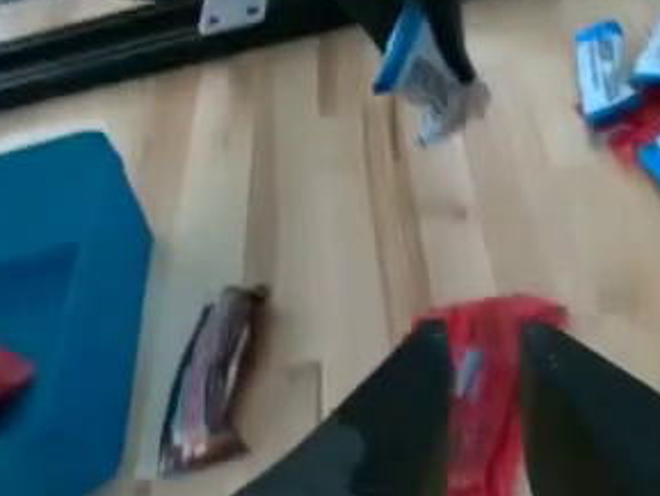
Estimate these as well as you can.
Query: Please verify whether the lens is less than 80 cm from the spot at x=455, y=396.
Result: yes
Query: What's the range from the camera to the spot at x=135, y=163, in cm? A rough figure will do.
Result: 50 cm
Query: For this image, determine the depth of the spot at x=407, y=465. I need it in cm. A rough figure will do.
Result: 7 cm
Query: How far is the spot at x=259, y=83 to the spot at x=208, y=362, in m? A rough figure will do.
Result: 0.24 m
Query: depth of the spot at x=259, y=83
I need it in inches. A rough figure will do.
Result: 20 in
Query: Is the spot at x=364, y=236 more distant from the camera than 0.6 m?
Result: no
